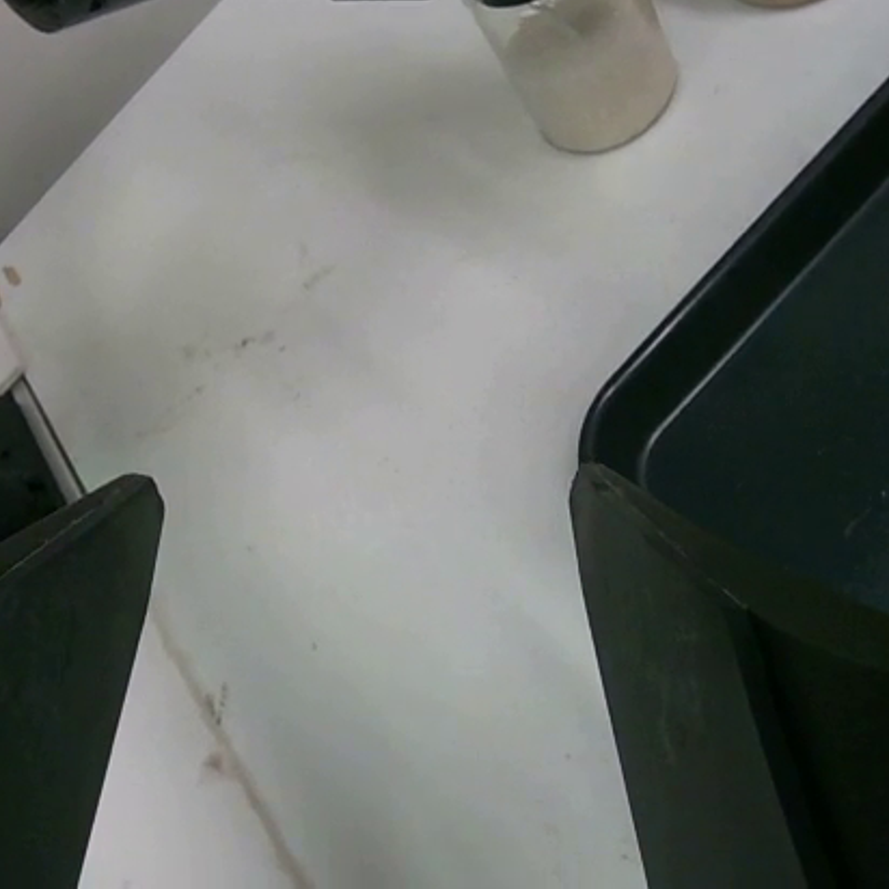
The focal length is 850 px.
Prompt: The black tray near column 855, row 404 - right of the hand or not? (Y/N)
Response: Y.

